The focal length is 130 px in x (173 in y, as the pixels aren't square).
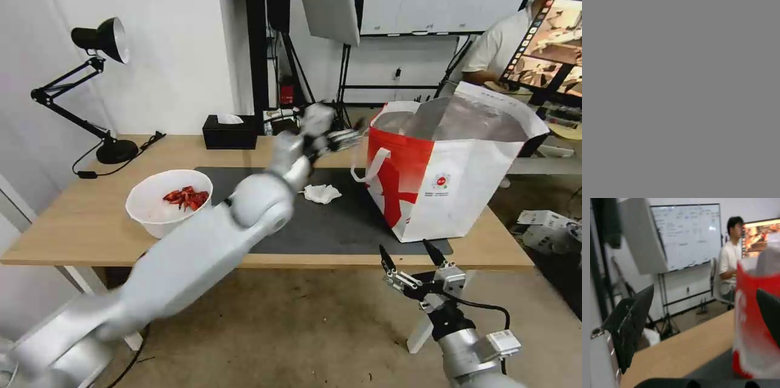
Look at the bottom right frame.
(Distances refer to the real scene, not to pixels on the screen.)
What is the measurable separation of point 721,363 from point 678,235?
2653 mm

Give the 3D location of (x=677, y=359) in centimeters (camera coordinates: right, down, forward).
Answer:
(-3.0, 20.4, 54.8)

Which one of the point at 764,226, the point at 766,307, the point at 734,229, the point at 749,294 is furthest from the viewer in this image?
the point at 734,229

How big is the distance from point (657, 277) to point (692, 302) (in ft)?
3.322

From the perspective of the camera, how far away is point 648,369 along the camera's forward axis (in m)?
0.522

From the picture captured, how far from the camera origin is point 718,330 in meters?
0.676

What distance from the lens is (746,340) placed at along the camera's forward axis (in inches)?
12.83

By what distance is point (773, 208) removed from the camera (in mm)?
3824

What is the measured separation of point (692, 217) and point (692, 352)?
109.84 inches

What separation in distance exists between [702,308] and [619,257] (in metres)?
1.953

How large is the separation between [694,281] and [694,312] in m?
0.588

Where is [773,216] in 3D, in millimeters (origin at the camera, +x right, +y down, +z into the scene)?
(2718, -1777, 3852)

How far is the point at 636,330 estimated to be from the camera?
100mm

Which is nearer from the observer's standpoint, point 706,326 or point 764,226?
point 706,326

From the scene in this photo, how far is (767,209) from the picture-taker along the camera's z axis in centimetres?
375.3

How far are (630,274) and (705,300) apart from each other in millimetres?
1833

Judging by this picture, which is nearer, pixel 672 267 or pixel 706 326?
pixel 706 326

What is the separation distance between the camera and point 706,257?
3.236 metres

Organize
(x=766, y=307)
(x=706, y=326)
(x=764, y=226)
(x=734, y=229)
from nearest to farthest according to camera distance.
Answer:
(x=766, y=307), (x=706, y=326), (x=764, y=226), (x=734, y=229)

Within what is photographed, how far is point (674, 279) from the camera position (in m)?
3.087

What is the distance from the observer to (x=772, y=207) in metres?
3.808

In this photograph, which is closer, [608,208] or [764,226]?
[608,208]

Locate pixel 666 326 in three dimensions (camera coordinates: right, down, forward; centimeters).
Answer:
(-36.9, 48.6, 262.5)
